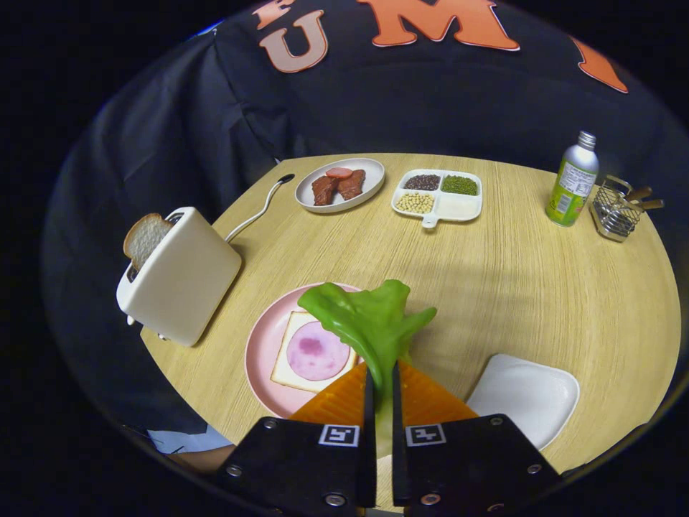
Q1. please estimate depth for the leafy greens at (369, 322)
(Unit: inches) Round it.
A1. roughly 6 in

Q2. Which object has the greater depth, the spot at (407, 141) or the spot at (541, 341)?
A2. the spot at (407, 141)

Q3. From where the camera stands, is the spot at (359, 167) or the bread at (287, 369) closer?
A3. the bread at (287, 369)

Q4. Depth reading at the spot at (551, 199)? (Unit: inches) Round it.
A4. roughly 10 in

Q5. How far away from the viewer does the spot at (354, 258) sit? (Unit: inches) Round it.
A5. roughly 15 in

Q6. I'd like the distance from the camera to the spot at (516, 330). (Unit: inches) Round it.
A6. roughly 8 in

